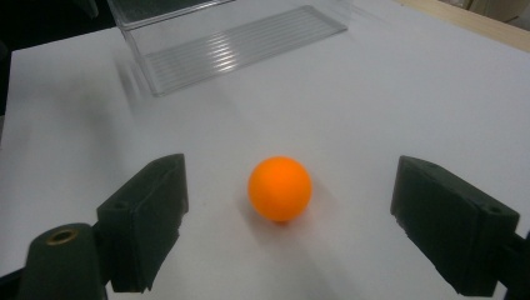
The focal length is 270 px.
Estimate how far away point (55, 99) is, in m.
0.29
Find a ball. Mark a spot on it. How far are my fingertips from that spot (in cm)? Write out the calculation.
Where the fingertips would meet: pixel (286, 165), depth ≈ 11.2 cm
Ball: pixel (280, 188), depth ≈ 15.7 cm
Ahead = object depth - fingertip depth = 15.7 - 11.2 = 4.5 cm
Right of the fingertips ≈ 0.0 cm
Down from the fingertips ≈ 1.6 cm
Distance = sqrt(ahead^2 + right^2 + down^2) = sqrt(4.5^2 + 0.0^2 + 1.6^2) = 4.8 cm
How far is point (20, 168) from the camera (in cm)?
23.0
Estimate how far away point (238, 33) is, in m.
0.35
